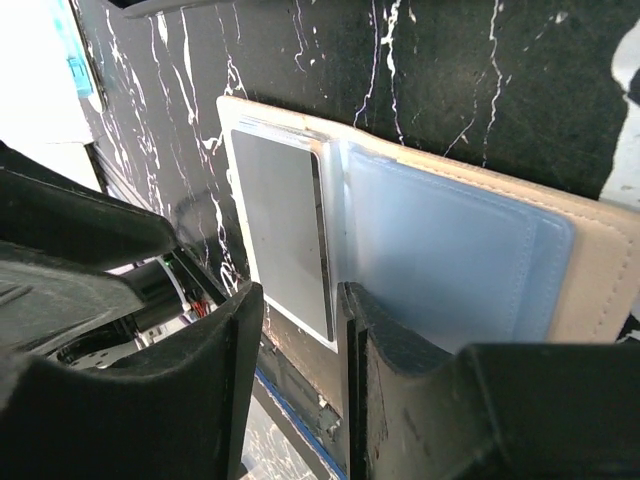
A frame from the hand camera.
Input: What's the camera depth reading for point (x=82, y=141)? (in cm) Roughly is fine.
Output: 55 cm
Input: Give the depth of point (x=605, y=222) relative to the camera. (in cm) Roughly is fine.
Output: 8 cm
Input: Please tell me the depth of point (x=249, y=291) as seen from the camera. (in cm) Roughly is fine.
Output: 13 cm
